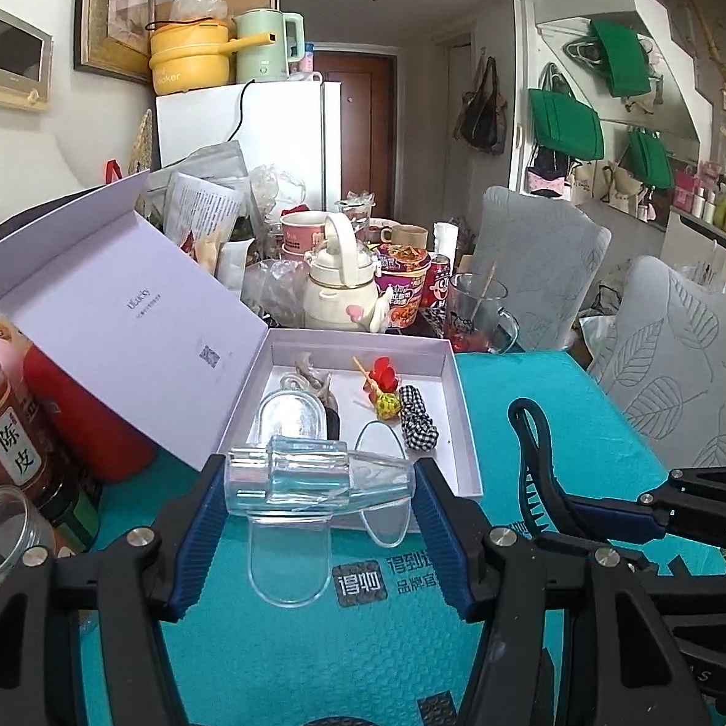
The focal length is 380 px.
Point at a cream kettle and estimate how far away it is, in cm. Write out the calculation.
Pixel: (341, 287)
Edges: (347, 330), (350, 223)
Apparent size = √((350 − 347)² + (330 − 223)²) = 107 px
Real size ≈ 12.8 cm
Depth = focal length × real size ÷ apparent size = 380 × 12.8 ÷ 107 = 45.5 cm
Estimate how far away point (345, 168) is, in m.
3.515
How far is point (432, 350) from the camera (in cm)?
44.3
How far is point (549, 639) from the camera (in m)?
0.195
